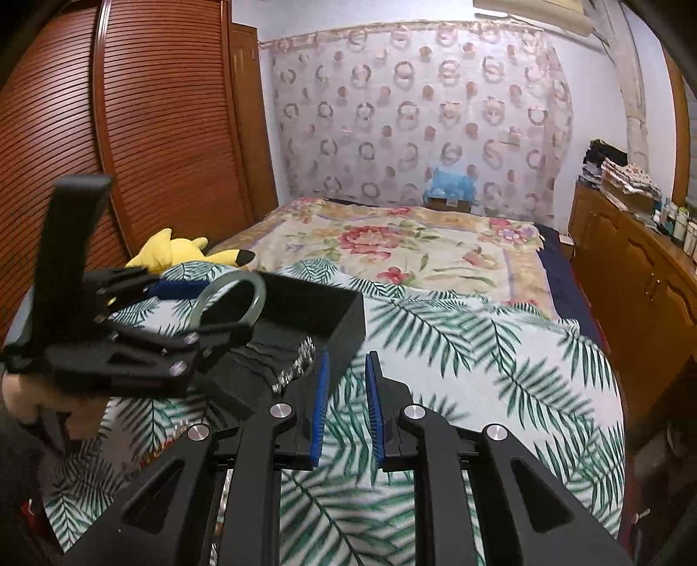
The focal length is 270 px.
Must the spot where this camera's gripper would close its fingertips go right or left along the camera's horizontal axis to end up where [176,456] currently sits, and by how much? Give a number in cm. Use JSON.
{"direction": "left", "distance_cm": 4.8}

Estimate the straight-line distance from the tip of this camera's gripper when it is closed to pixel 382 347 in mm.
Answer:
123

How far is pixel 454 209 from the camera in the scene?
1625mm

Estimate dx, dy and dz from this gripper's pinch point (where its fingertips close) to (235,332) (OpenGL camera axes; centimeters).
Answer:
(-7.3, 1.2, -3.2)

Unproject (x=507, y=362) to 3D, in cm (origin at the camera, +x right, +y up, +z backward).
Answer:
(14.7, -6.3, -21.0)

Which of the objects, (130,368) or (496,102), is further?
(496,102)

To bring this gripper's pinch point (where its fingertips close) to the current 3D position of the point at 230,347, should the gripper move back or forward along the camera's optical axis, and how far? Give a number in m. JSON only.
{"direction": "forward", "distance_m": 0.030}

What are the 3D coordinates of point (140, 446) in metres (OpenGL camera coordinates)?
(-0.192, -0.142, -0.162)

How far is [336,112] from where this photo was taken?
172.4cm

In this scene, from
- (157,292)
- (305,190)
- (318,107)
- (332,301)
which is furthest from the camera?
(305,190)

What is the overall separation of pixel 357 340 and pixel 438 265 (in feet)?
2.410

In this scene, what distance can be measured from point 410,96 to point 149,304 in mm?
1962

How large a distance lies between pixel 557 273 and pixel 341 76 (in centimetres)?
191.4

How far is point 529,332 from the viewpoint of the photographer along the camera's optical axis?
234 mm

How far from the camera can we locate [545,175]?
1.359m

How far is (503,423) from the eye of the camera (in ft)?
0.541

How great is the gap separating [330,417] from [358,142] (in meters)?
2.054

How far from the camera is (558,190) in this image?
137.9cm

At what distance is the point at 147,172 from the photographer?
2.428 feet

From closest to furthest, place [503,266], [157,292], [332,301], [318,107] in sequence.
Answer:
[157,292] → [332,301] → [503,266] → [318,107]

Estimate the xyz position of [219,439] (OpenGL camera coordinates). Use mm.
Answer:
(-40, -46, -69)

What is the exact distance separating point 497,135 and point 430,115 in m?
0.495

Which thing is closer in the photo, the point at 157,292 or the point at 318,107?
the point at 157,292

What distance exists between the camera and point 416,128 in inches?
63.48

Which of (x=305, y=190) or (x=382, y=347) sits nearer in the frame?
(x=382, y=347)

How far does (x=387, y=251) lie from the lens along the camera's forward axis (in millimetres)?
1001

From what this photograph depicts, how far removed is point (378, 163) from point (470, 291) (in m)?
1.496
